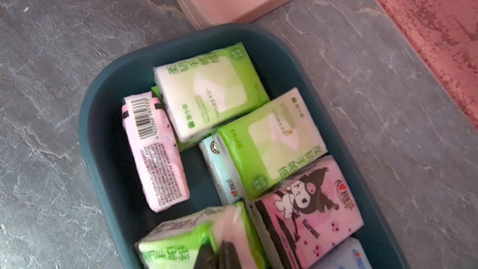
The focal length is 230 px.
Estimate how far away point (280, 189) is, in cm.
16.4
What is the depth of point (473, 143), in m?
0.298
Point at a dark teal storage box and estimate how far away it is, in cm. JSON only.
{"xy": [125, 78], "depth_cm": 15.6}
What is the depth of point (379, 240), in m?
0.165
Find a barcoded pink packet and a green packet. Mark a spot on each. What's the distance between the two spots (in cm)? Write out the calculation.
Barcoded pink packet: pixel (148, 129), depth: about 15.1 cm
Green packet: pixel (273, 142), depth: about 16.5 cm
Offset in the image plane: about 8.6 cm
Depth offset = 16.5 - 15.1 = 1.4 cm
Straight-line distance = sqrt(offset in the image plane^2 + depth offset^2) = sqrt(8.6^2 + 1.4^2) = 8.7 cm
